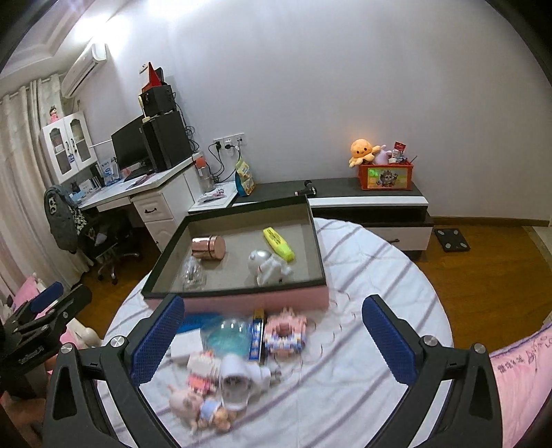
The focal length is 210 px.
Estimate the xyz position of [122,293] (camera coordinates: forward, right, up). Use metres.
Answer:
(1.408, -1.239, -0.468)

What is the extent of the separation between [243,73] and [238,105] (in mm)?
226

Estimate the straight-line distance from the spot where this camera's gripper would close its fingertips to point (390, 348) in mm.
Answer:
77

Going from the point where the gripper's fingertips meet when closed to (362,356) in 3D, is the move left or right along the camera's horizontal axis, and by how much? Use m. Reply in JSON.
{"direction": "right", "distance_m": 0.102}

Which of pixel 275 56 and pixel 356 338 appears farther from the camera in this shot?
pixel 275 56

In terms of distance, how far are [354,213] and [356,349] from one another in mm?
969

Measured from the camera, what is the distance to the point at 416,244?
3.451 feet

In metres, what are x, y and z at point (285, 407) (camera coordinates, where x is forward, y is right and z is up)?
(0.172, 0.014, -0.180)

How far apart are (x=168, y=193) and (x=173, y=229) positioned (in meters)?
0.233

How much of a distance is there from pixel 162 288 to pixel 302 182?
3.928ft

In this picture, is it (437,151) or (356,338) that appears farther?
(437,151)

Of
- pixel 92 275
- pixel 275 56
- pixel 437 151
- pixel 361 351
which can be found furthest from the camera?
pixel 92 275

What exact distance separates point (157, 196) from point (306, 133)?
0.984 m

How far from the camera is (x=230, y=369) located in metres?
0.175

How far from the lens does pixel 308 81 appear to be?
39.81 inches

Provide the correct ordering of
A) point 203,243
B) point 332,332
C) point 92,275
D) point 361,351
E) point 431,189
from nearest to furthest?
1. point 361,351
2. point 332,332
3. point 203,243
4. point 431,189
5. point 92,275

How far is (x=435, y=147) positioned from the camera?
1009mm

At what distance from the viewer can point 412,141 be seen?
1.049 m

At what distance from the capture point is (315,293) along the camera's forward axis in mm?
250

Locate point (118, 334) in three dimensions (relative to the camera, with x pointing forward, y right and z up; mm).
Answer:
(279, -276, -176)

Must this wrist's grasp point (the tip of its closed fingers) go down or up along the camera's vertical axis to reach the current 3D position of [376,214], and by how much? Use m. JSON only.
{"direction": "up", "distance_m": 0.157}

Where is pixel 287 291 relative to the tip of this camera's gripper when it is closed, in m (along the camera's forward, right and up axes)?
(0.121, 0.018, -0.030)

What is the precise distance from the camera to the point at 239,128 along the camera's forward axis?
1284 millimetres

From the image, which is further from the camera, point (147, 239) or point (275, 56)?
point (147, 239)

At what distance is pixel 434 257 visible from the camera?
42.53 inches

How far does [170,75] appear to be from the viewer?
1.091 metres

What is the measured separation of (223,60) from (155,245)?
5.709ft
